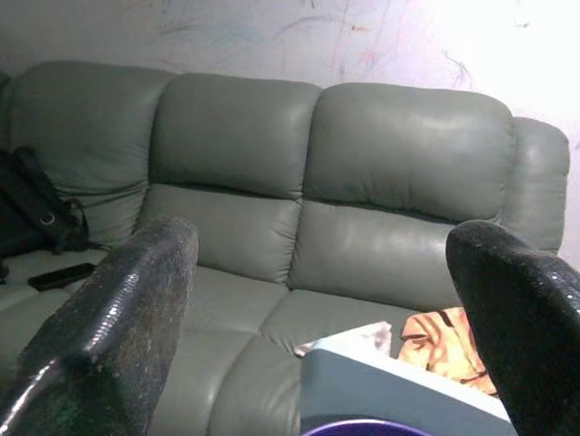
Question: Depth of pixel (x=277, y=333) from the viewer?
Answer: Looks like 0.83 metres.

Question: What's the depth of pixel (x=499, y=249) in this frame?
Answer: Roughly 0.08 metres from the viewpoint.

Question: Distance of pixel (x=544, y=150) from the lens?
Answer: About 0.97 metres from the camera.

Question: Say the depth of pixel (x=146, y=324).
Answer: Pixel (x=146, y=324) sits about 0.07 metres away.

